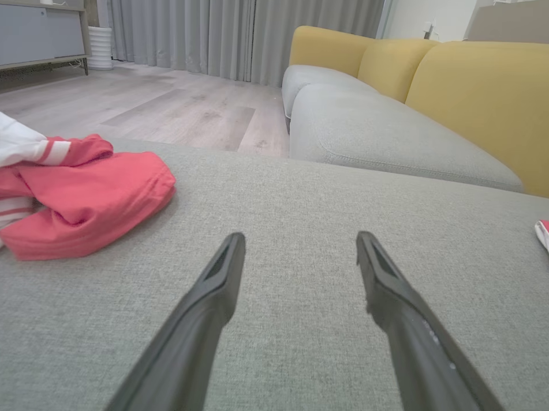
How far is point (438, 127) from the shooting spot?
892 millimetres

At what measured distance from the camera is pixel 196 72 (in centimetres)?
350.1

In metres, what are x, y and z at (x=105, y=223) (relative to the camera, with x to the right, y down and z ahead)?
(-0.116, 0.013, 0.203)

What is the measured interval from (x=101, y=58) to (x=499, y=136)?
3.212m

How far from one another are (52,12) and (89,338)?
2.736 meters

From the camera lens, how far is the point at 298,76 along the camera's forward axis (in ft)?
6.133

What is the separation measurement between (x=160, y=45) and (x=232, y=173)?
374.8 cm

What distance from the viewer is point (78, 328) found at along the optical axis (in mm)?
161

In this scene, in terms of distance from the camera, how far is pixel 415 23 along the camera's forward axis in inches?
88.24

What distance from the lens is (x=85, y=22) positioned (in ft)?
7.818

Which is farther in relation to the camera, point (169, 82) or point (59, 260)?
point (169, 82)

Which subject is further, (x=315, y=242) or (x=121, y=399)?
(x=315, y=242)

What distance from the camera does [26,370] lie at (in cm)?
14.2

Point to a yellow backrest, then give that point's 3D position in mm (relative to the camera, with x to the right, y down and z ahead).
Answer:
(536, 108), at (716, -271, 703)

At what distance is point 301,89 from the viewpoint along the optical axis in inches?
60.01

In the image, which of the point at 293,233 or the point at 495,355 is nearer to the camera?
the point at 495,355

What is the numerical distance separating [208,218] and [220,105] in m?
2.149

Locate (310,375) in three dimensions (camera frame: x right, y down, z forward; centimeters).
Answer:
(2.0, 9.4, 15.0)
